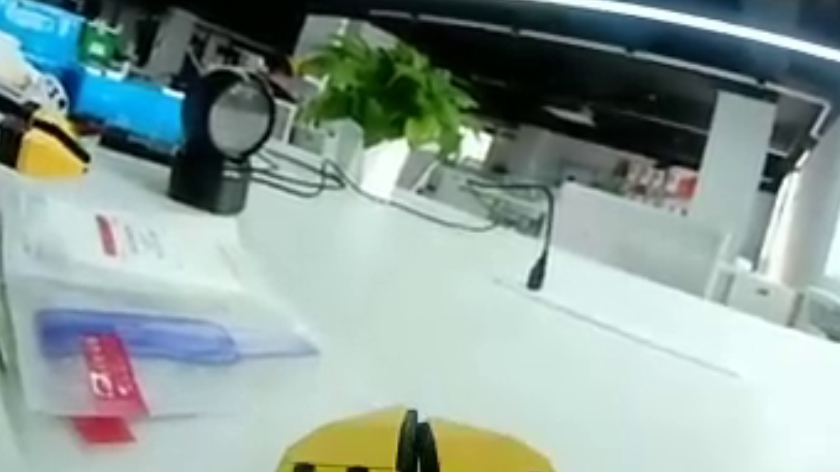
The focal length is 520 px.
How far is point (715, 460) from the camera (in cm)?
22.1
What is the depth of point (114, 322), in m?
0.163
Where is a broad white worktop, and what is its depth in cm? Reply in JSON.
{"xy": [801, 465], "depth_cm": 21.8}
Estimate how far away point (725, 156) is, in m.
4.618
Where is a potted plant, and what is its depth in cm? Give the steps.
Position in the image: (386, 95)
Opposite edges: (333, 40), (421, 148)
Size in pixels = √((421 − 333)² + (148 − 40)²) = 139 px
Physical size ≈ 28.2 cm
Distance from the camera = focal length × physical size / size in pixels = 520 × 28.2 / 139 = 105.5 cm
